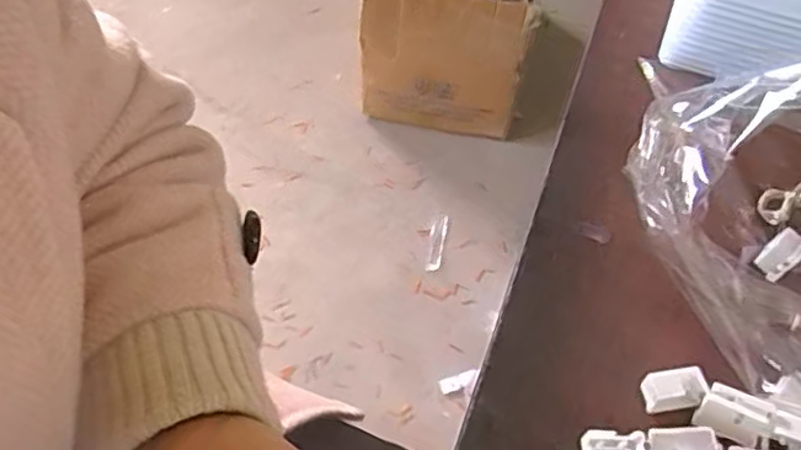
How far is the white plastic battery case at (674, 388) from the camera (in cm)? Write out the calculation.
Endpoints: (641, 397), (709, 385)
True size ≈ 3.1 cm
Size in the image = √((709 - 641)² + (397 - 385)²) = 69 px
Focal length ≈ 710 px
Depth = focal length × true size / size in the image = 710 × 3.1 / 69 = 31.9 cm
